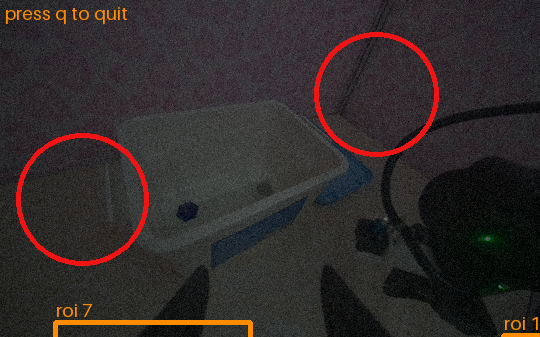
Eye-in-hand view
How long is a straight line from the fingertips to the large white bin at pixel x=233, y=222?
12.2 cm
